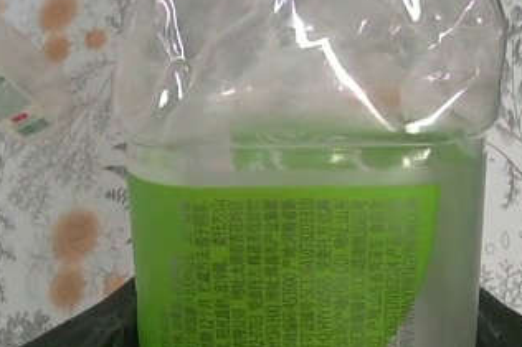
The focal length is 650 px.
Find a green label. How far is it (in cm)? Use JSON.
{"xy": [273, 291], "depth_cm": 8.0}
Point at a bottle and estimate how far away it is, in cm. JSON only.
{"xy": [306, 85], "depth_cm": 7.9}
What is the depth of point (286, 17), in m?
0.081
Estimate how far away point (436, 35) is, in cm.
8.3
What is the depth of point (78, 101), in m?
0.537
